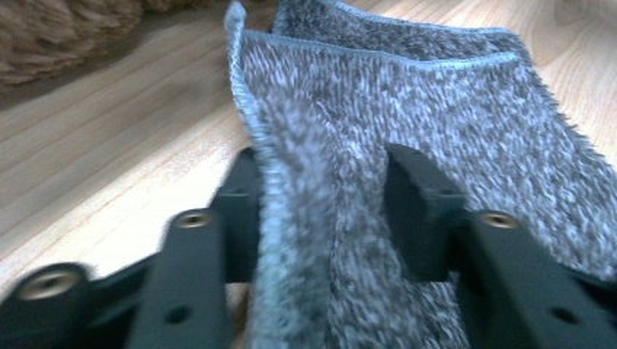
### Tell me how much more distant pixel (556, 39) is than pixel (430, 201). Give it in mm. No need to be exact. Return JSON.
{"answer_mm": 119}

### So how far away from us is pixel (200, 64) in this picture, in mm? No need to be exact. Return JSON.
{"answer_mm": 137}

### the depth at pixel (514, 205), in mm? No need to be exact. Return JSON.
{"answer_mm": 104}

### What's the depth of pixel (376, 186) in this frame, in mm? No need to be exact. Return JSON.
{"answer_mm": 100}

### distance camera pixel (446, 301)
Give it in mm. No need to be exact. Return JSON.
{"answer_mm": 84}

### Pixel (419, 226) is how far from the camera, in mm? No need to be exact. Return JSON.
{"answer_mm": 77}

